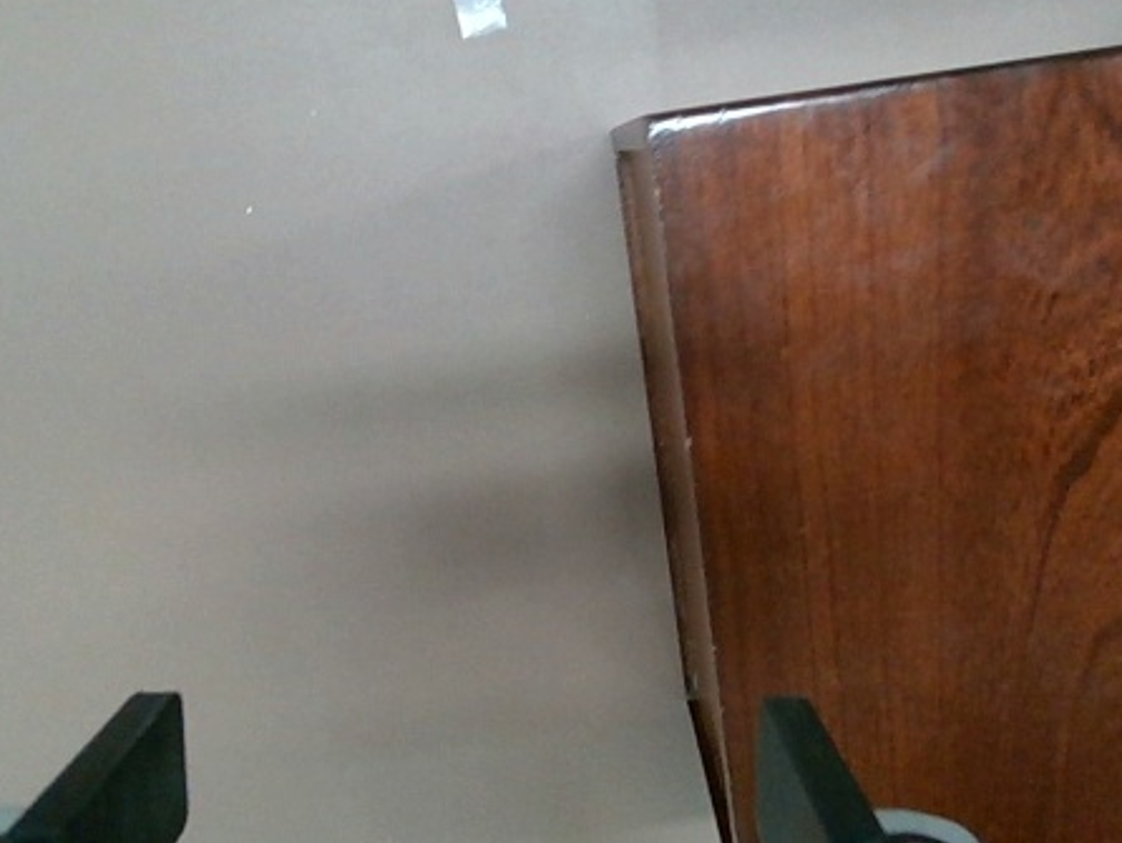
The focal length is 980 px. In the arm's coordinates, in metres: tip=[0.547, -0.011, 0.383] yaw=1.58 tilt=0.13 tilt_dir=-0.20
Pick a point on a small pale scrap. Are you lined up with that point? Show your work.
Small pale scrap: pixel (479, 1)
Going straight down, the gripper lands at: (533, 311)
Gap right in the image: about -0.024 m
Gap up in the image: about 0.165 m
Image right, in the arm's axes = (cos(yaw), sin(yaw)) = (cos(1.58), sin(1.58)) = (-0.009, 1.000)
Image up, in the arm's axes = (-sin(yaw), cos(yaw)) = (-1.000, -0.009)
Move = gap right * image right + gap up * image up = -0.024 * (-0.009, 1.000) + 0.165 * (-1.000, -0.009) = (-0.165, -0.025) m
New position = tip + move = (0.547, -0.011) + (-0.165, -0.025) = (0.382, -0.036) m
Length of the move = sqrt((-0.165)^2 + (-0.025)^2) = 0.167 m
Lined up (within 0.02 m)? 0.167 >= 0.02, so no
